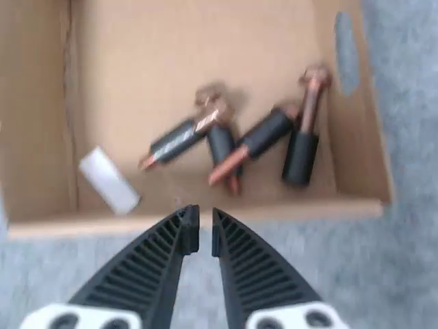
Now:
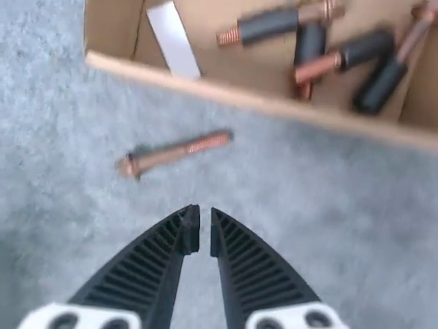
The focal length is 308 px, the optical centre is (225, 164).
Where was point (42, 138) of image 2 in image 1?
[13, 303]
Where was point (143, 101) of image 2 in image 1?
[92, 241]
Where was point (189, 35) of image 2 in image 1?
[121, 168]
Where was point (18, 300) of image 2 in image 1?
out of view
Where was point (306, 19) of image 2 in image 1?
[206, 127]
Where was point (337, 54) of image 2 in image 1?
[243, 145]
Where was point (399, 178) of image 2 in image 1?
[362, 236]
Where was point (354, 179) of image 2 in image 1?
[317, 252]
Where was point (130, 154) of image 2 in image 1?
hidden
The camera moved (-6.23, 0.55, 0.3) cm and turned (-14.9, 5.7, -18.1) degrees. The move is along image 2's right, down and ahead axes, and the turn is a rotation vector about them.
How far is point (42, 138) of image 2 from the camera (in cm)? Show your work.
Same point in image 1: (13, 303)
Lens distortion: small
With the camera's turn undone = (13, 303) rotated by (14.9, -5.7, 18.1) degrees = (-44, 146)
Parallax in x = -44 - 42 = -86 px
Pixels from centre = -44 - 225 = -269 px
Depth = (focal length · move right - pixels from centre · move ahead) / parallax = (308 · (-6.23) - (-269) · 0.3) / (-86) = (-1918.84 - (-80.7)) / (-86) = -1838.14 / (-86) = 21.4 cm
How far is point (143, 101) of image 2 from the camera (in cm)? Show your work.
Same point in image 1: (92, 241)
Lens distortion: small
With the camera's turn undone = (92, 241) rotated by (14.9, -5.7, 18.1) degrees = (51, 111)
Parallax in x = 51 - 143 = -92 px
Pixels from centre = 51 - 225 = -174 px
Depth = (focal length · move right - pixels from centre · move ahead) / parallax = (308 · (-6.23) - (-174) · 0.3) / (-92) = (-1918.84 - (-52.2)) / (-92) = -1866.64 / (-92) = 20.3 cm
